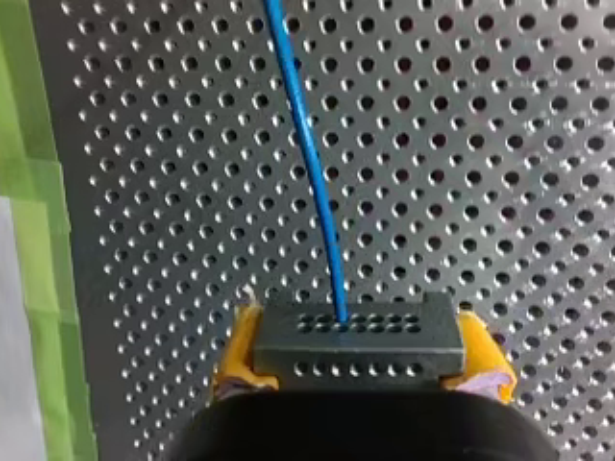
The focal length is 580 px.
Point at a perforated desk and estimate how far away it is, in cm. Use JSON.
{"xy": [556, 193], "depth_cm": 31.5}
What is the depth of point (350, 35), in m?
0.305
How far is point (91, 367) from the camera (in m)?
0.414
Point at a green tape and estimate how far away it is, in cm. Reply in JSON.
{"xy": [22, 221], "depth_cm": 38.1}
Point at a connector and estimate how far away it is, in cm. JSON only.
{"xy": [358, 337], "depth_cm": 10.9}
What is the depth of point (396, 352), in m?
0.106
